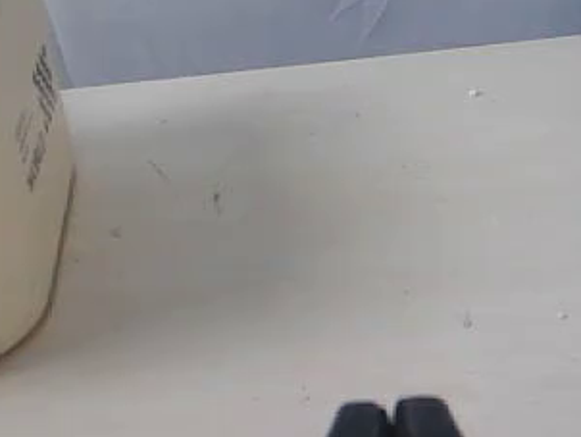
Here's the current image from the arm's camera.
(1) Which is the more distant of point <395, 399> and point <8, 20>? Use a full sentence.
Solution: Given point <395, 399> and point <8, 20>, the farther one from the lens is point <8, 20>.
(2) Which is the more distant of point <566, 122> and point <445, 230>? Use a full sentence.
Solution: Given point <566, 122> and point <445, 230>, the farther one from the lens is point <566, 122>.
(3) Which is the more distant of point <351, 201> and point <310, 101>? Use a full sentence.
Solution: Given point <351, 201> and point <310, 101>, the farther one from the lens is point <310, 101>.
